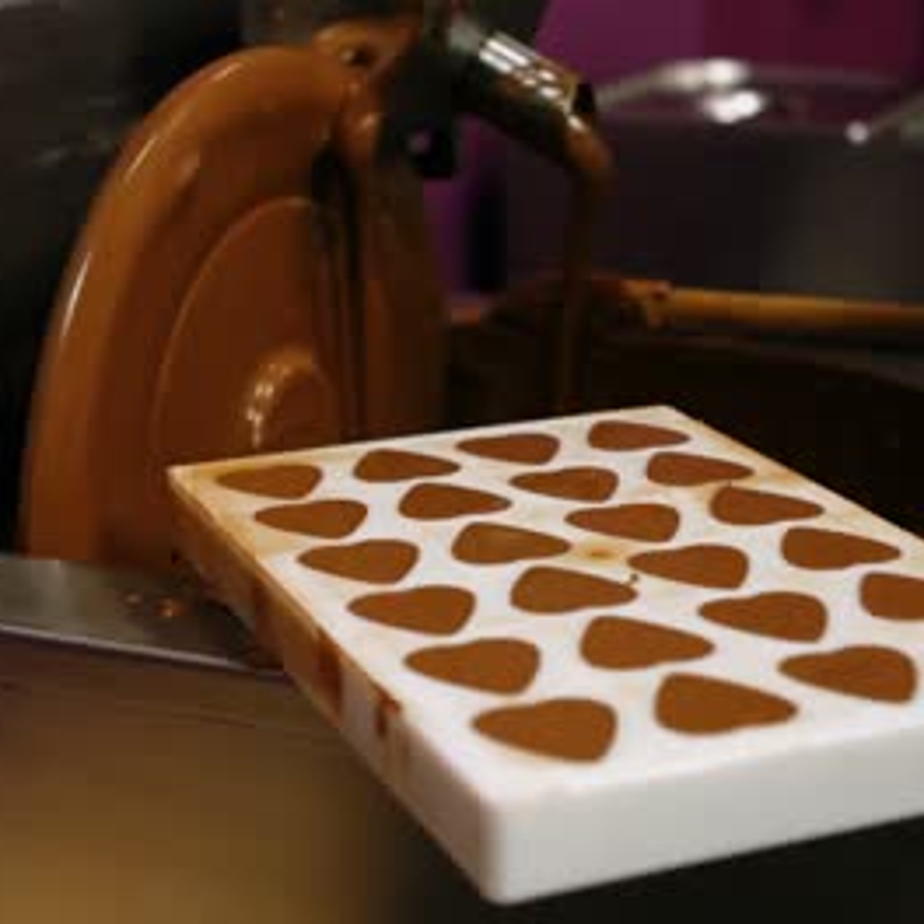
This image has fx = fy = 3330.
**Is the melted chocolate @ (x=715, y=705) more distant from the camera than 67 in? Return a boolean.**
false

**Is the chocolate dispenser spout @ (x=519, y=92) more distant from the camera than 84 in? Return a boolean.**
false

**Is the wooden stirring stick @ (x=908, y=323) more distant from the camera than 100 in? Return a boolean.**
false

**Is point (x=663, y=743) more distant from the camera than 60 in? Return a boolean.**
false

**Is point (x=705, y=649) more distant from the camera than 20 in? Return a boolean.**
true

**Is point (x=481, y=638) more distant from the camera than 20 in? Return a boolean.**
true

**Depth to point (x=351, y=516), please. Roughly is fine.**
39 in

